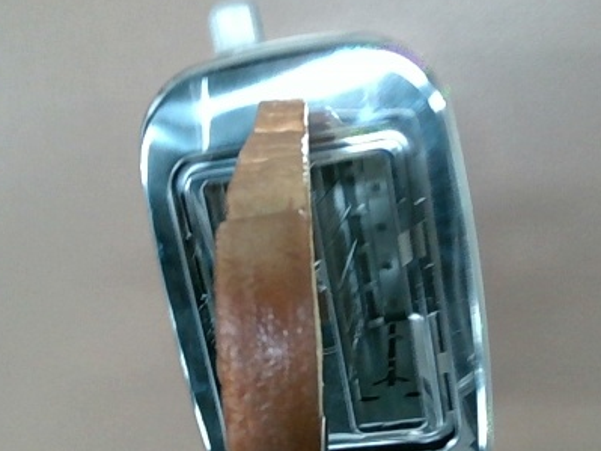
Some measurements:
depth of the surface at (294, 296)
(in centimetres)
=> 9.7 cm
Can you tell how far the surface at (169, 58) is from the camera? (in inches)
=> 17.8 in
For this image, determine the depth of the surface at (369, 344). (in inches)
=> 11.8 in
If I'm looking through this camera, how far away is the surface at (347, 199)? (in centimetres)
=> 28.4 cm
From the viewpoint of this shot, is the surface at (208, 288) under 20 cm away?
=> no
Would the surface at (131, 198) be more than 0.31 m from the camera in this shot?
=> yes
